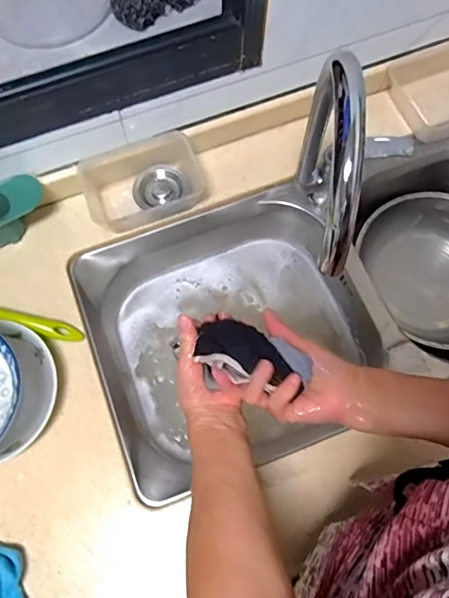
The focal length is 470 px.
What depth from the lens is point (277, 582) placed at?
33.9 cm

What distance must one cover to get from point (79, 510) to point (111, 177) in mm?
462

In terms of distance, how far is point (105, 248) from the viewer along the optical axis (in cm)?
68.5

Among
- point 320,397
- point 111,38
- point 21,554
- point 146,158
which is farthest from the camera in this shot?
point 146,158

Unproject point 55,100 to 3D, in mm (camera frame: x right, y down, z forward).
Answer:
(-210, -247, 571)

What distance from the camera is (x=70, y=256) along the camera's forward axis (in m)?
0.675

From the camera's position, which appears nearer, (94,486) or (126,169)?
(94,486)

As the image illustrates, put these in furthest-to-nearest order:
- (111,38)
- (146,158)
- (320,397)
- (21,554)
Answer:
(146,158) > (111,38) > (21,554) > (320,397)

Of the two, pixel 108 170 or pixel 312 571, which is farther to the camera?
pixel 108 170

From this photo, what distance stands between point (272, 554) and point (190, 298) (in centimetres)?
47.8

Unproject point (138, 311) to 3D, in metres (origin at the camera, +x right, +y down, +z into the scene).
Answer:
(-0.142, 0.020, 0.760)

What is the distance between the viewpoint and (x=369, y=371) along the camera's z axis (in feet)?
1.474

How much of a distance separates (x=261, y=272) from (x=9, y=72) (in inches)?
18.44

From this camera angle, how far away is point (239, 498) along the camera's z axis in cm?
39.1

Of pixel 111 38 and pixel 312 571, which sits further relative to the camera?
pixel 111 38

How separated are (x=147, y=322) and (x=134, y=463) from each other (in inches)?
9.58

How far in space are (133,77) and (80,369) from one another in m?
0.380

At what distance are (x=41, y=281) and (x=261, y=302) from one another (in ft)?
1.148

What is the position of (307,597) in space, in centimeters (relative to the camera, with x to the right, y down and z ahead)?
(7.6, 27.7, 43.3)

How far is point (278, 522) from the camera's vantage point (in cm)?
54.7

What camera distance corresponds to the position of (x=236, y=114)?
2.318ft

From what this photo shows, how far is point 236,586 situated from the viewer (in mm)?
322

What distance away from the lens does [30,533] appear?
54.7 cm
